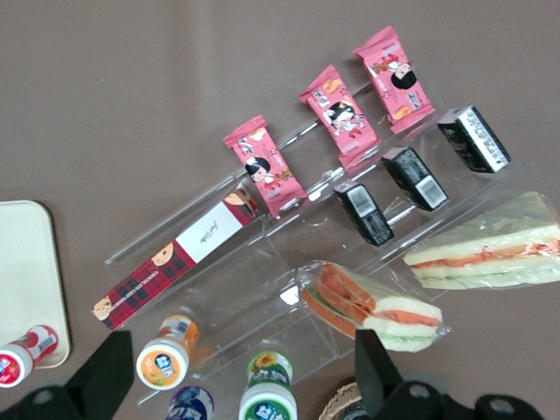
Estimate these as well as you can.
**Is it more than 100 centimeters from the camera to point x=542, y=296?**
No

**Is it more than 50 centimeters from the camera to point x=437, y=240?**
No

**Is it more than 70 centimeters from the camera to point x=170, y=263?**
No

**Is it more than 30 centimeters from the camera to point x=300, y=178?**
Yes

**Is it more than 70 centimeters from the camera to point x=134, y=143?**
No

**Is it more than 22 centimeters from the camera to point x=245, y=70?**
Yes

